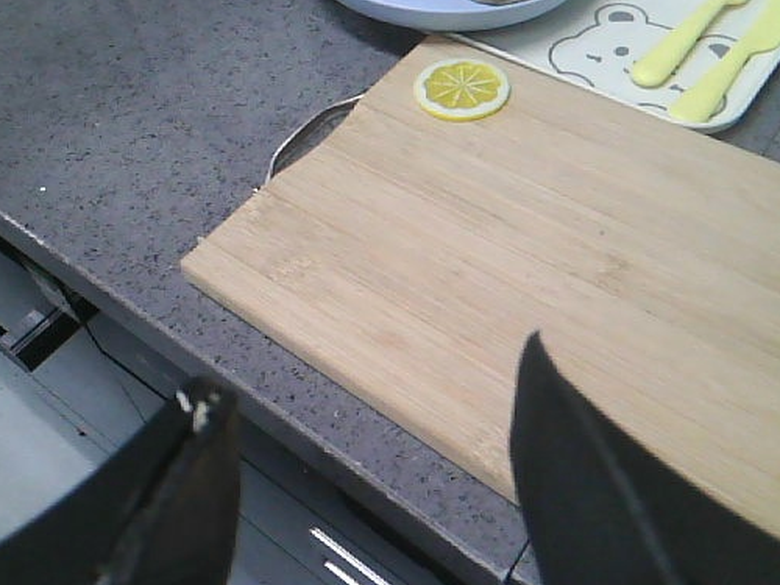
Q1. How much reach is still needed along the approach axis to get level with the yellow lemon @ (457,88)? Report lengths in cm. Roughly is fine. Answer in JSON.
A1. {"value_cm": 37}

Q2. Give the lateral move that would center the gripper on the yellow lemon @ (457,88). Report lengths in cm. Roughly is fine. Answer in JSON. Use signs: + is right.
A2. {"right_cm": 6}

